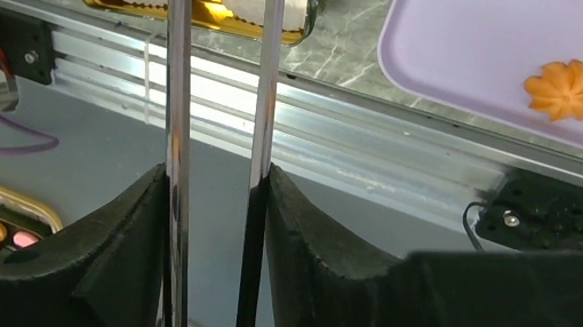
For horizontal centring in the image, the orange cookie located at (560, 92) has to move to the left.
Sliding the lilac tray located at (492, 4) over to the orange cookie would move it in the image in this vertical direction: down.
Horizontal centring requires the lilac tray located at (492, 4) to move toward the left.
